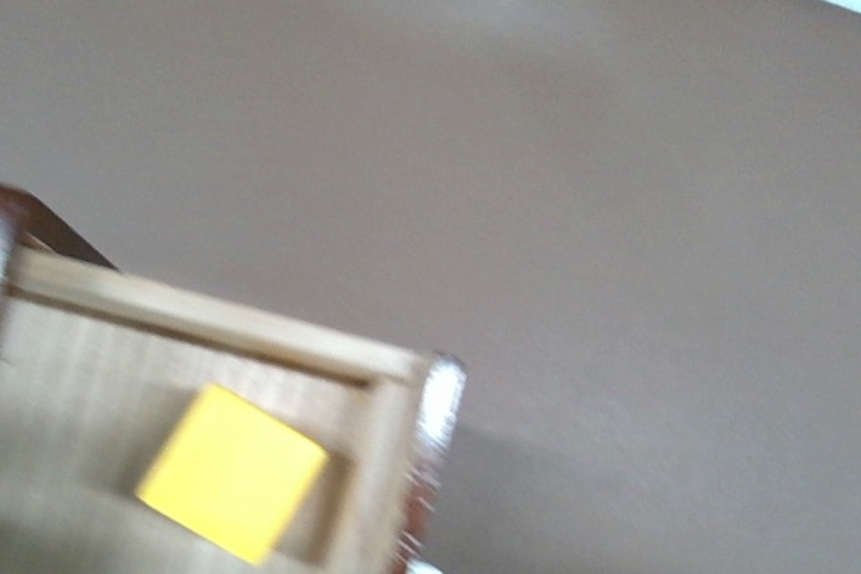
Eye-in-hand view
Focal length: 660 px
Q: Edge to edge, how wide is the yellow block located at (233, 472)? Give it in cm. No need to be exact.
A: Edge to edge, the yellow block located at (233, 472) spans 5 centimetres.
